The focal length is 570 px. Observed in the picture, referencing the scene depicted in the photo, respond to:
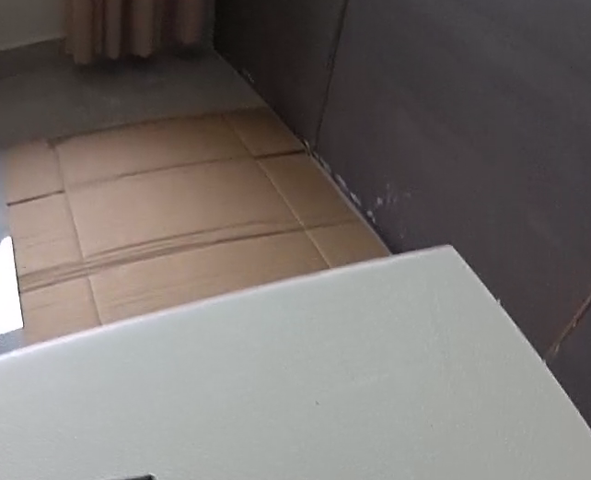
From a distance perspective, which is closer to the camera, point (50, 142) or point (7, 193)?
point (7, 193)

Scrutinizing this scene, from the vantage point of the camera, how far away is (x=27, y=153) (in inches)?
48.34

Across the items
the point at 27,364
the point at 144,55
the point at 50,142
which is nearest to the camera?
the point at 27,364

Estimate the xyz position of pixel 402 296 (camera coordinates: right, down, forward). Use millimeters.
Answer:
(70, 35, 369)

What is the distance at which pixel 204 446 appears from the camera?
0.873 ft

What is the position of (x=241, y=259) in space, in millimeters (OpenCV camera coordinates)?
(-96, 34, 1025)

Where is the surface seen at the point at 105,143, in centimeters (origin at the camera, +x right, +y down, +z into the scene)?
(-43.4, -24.7, 128.0)

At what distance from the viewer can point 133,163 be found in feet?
4.024

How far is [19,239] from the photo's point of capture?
39.46 inches

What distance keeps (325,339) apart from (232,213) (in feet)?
2.667

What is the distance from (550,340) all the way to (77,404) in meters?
0.688

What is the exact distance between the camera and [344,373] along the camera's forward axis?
31.4 centimetres

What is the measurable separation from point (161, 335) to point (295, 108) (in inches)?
44.44

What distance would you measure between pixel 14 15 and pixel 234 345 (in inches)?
61.06

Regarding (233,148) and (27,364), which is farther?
(233,148)

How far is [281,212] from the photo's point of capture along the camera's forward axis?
3.768ft

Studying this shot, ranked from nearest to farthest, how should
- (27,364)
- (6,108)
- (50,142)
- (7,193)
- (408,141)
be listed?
(27,364) → (408,141) → (7,193) → (50,142) → (6,108)

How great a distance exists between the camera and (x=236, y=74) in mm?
1640

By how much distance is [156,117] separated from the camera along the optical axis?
1.392 metres

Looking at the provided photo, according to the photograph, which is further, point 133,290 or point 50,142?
point 50,142

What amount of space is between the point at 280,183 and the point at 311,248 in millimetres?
214

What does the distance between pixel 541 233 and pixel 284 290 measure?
53.5cm

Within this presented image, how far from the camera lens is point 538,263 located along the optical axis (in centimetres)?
76.6
